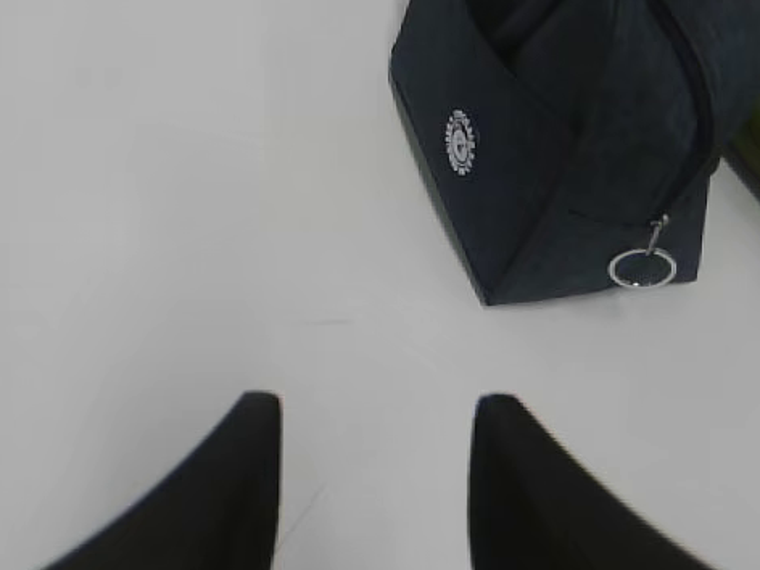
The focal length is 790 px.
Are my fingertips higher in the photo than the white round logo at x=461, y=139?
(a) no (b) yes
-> (a)
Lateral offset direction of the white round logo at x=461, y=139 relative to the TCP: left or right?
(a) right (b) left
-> (a)
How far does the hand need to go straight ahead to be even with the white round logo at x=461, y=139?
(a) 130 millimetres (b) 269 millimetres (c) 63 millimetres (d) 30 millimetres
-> (b)
